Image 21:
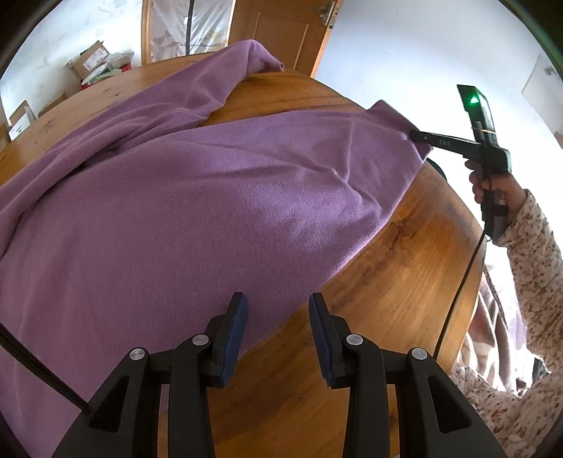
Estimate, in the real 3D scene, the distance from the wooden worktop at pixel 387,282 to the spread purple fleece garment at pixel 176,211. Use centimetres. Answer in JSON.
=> {"estimate_cm": 17.4}
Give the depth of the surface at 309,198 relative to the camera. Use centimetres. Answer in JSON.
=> {"estimate_cm": 17.8}
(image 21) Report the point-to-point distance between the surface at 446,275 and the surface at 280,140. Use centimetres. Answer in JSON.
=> {"estimate_cm": 23.2}
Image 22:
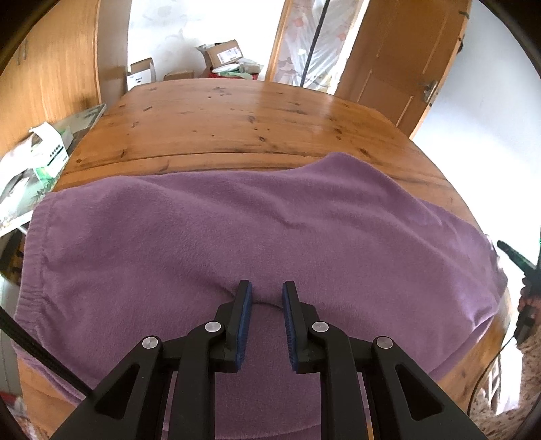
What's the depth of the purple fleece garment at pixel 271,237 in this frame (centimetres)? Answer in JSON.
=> {"estimate_cm": 15.1}
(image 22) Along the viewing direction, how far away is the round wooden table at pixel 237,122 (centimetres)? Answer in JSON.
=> {"estimate_cm": 27.0}
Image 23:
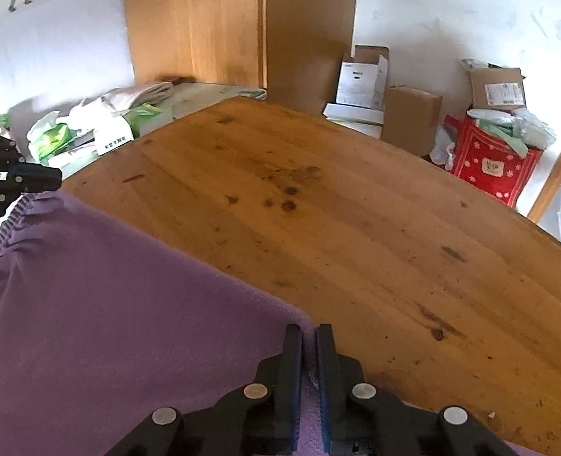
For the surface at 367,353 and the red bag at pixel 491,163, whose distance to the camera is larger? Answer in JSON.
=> {"estimate": "red bag at pixel 491,163"}
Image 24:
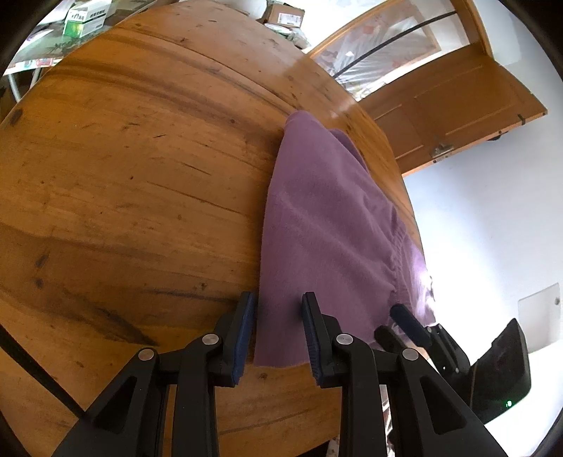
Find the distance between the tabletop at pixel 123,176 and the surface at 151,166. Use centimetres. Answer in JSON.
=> {"estimate_cm": 1.9}
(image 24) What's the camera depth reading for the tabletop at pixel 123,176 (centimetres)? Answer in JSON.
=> {"estimate_cm": 9.5}
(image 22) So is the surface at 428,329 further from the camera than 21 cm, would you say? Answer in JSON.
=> {"estimate": false}
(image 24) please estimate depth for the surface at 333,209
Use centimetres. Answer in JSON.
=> {"estimate_cm": 16.7}
